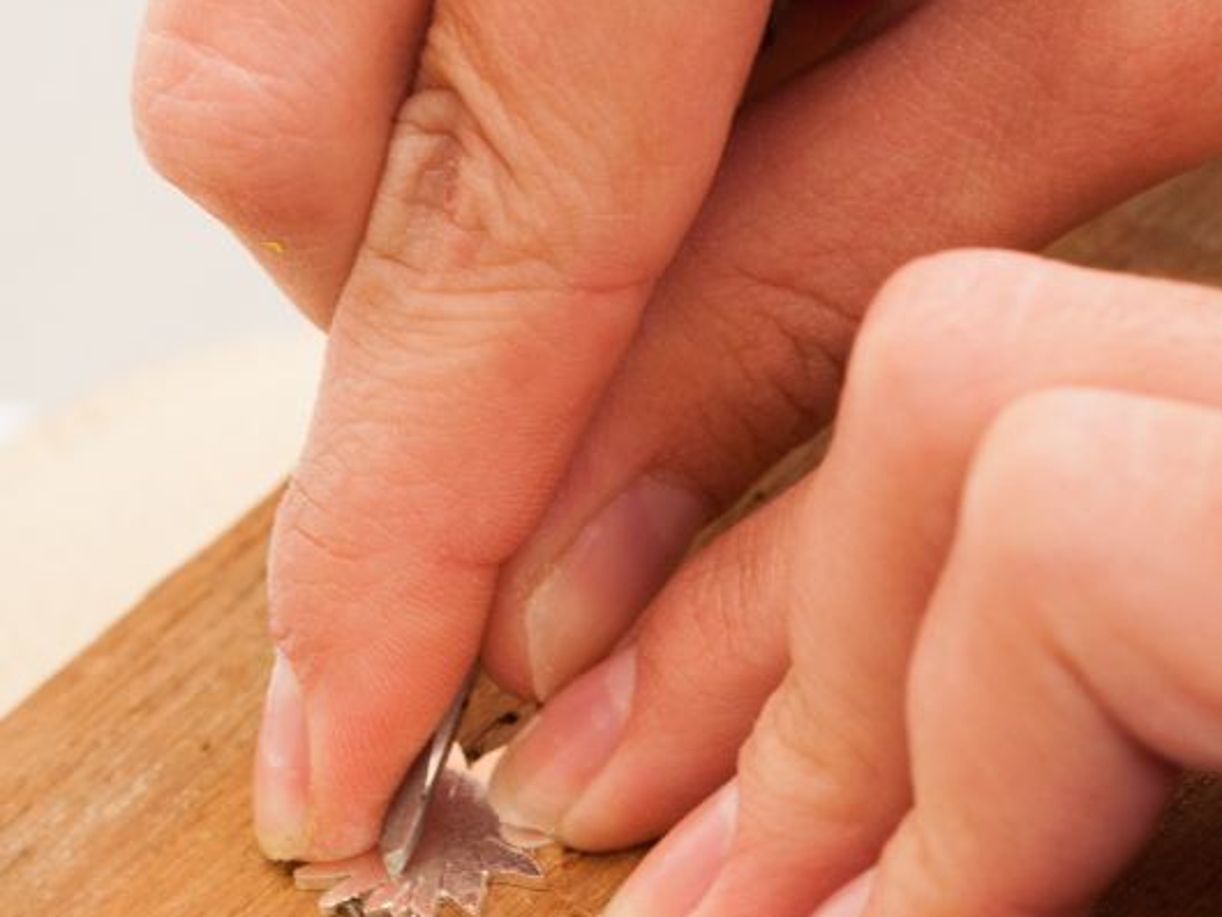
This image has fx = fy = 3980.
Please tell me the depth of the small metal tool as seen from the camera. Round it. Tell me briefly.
27 centimeters.

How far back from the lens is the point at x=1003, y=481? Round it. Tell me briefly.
Close to 22 centimeters.

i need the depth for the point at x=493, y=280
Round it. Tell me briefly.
26 centimeters or so.

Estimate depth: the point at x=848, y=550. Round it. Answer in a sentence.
The point at x=848, y=550 sits about 24 centimeters away.

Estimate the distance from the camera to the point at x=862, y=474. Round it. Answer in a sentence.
It's 23 centimeters away.

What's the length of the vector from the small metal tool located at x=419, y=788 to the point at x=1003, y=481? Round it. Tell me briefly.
Looks like 7 centimeters.

